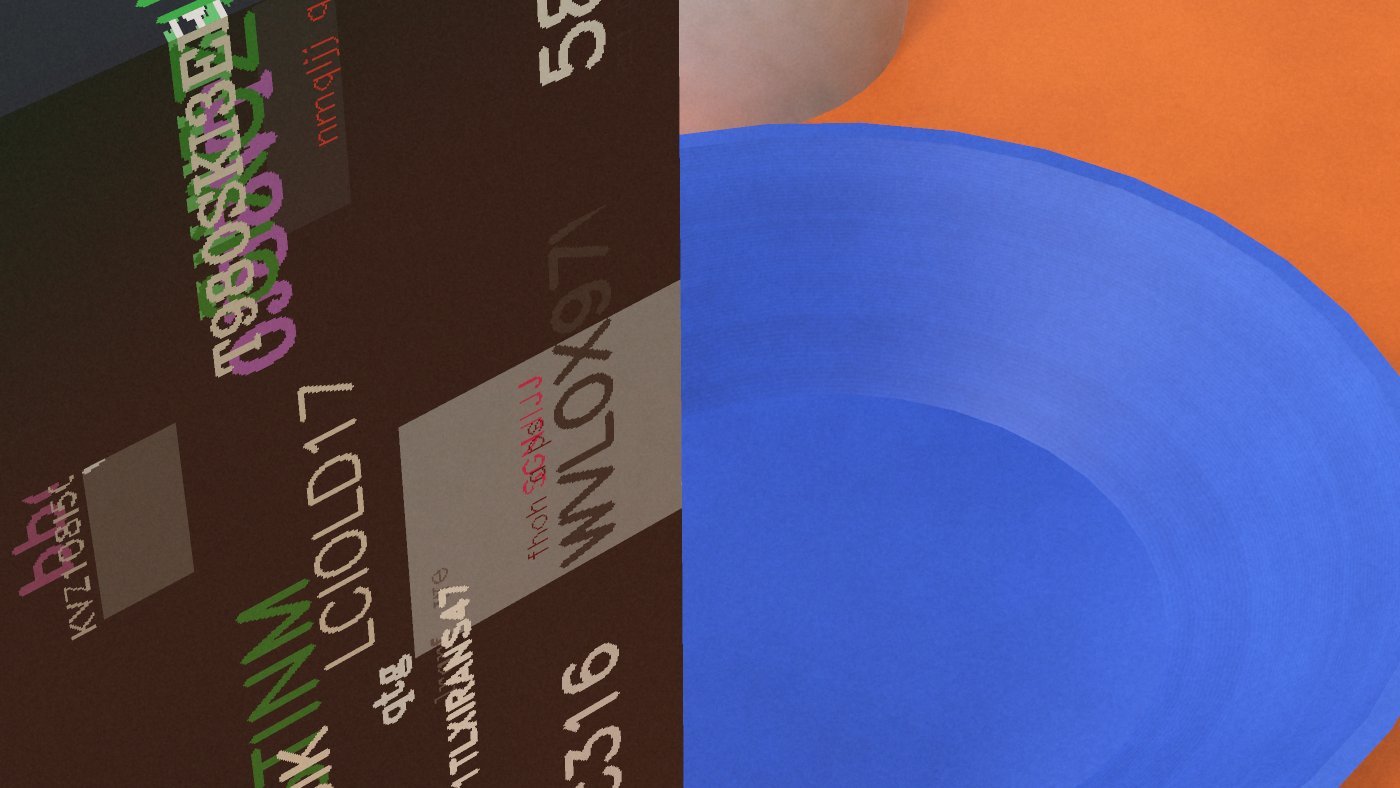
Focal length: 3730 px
For this image, determine the depth of point (1108, 427). Tell me briefly. Answer: Maybe 477 mm.
Estimate the camera's range to point (290, 406). Tell me briefly. Answer: Around 250 mm.
how far point (1386, 716) from point (950, 459)
Answer in a sentence. Answer: I get 81 mm.
What's the z-distance of point (190, 726) from the camera? Tell me briefly. Answer: 261 mm, roughly.
What's the camera's distance to point (1386, 716)? Tell me briefly. Answer: 414 mm from the camera.
I need the actual distance from point (683, 262) to point (1108, 427), not the on-screen one. Tell me briefly. Answer: Best guess: 60 mm.
distance from camera to point (1105, 359)? Answer in a sentence. Answer: It's 481 mm away.
